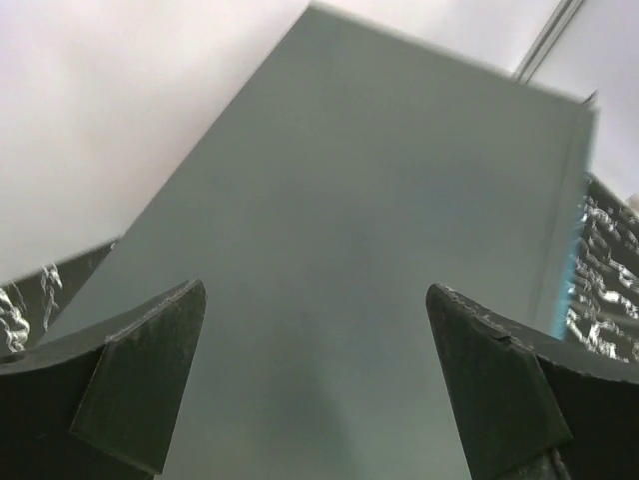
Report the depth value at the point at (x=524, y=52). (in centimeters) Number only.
81.9

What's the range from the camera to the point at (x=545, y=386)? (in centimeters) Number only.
7.3

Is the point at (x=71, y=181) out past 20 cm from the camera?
yep

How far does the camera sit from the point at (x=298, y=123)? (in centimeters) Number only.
30.7

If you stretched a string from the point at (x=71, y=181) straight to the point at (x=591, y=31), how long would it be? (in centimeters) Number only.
90.4

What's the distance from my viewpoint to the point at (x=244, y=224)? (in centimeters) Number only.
26.5

